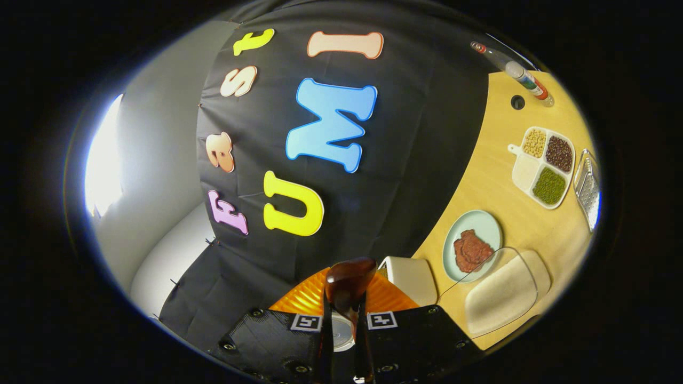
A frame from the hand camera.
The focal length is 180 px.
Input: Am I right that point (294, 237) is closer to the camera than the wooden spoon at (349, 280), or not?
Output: no
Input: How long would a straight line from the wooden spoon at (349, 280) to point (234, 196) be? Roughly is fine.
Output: 0.93 meters
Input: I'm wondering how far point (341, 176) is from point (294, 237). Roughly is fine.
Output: 0.41 meters
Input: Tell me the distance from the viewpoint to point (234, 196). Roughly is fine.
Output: 0.79 meters
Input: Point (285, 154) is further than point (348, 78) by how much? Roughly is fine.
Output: 0.18 meters
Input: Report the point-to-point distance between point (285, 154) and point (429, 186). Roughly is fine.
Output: 0.57 meters
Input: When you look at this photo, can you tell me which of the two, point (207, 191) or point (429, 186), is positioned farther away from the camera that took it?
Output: point (207, 191)
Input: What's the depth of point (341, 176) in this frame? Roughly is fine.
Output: 0.63 meters
